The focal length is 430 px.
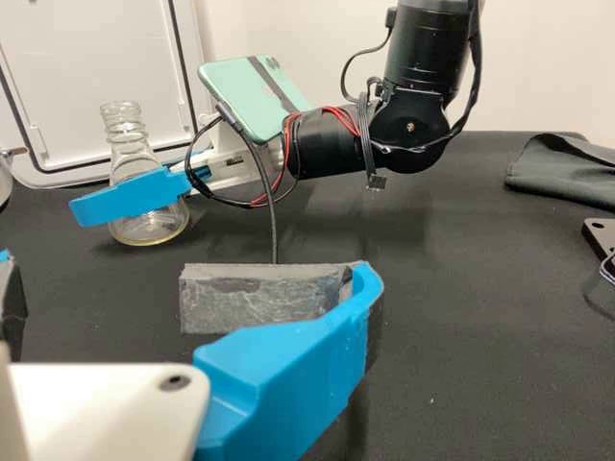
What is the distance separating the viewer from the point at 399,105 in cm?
32.4

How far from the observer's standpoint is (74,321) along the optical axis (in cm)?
33.9

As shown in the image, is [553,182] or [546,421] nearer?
[546,421]

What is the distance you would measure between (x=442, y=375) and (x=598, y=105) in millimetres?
557

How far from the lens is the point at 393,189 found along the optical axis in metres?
0.515

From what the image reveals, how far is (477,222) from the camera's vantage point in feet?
1.436

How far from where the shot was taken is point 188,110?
0.600m

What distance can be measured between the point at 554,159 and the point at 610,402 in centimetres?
39.2

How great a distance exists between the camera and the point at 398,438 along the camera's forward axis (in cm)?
24.0

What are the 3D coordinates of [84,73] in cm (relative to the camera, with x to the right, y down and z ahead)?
(-26.7, -19.2, 52.6)

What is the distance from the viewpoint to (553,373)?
27.3 cm

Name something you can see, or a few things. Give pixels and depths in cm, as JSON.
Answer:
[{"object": "incubator door", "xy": [97, 78], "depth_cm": 53.6}]

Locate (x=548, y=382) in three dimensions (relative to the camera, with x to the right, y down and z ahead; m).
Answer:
(0.149, 0.092, 0.267)

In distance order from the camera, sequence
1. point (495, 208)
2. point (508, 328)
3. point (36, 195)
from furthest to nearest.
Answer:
point (36, 195) → point (495, 208) → point (508, 328)

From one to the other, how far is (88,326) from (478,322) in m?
0.292

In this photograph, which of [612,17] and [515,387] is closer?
[515,387]

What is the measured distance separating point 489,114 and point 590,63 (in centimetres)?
13.8

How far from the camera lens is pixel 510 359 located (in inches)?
11.15
